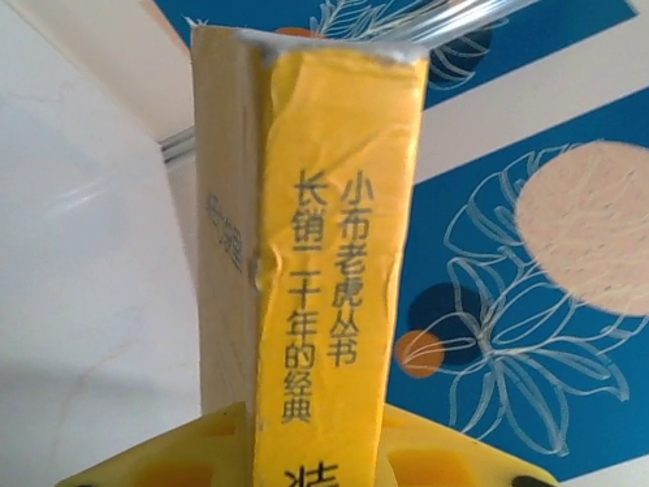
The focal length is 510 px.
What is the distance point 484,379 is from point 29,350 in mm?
515

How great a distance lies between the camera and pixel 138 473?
0.066 m

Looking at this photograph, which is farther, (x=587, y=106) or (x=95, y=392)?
(x=587, y=106)

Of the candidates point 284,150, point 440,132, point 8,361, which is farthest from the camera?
point 440,132

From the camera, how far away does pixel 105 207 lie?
1.874ft

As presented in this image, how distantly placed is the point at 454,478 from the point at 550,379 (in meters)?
0.636

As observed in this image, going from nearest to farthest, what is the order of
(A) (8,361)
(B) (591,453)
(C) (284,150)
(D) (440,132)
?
(C) (284,150), (A) (8,361), (B) (591,453), (D) (440,132)

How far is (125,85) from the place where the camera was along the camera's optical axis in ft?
2.370

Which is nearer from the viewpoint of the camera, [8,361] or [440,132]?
[8,361]

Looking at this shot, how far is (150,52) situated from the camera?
2.260ft

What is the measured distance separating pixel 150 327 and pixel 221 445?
0.522 meters

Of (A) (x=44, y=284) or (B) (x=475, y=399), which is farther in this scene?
(B) (x=475, y=399)

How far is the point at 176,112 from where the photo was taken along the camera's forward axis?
80.8cm

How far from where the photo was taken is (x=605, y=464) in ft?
1.955

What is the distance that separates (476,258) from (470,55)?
0.332 metres

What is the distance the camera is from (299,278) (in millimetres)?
50

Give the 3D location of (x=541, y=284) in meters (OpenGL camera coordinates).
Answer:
(0.279, -0.052, -0.675)

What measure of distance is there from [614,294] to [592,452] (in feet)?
0.622

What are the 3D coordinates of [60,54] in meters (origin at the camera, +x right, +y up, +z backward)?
(-0.329, 0.236, -0.611)

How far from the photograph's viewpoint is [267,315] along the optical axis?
50 mm

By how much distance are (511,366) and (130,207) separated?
51.7 cm

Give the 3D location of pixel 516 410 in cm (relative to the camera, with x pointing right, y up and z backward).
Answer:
(23.2, -20.2, -63.4)

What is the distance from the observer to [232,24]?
69.7 cm
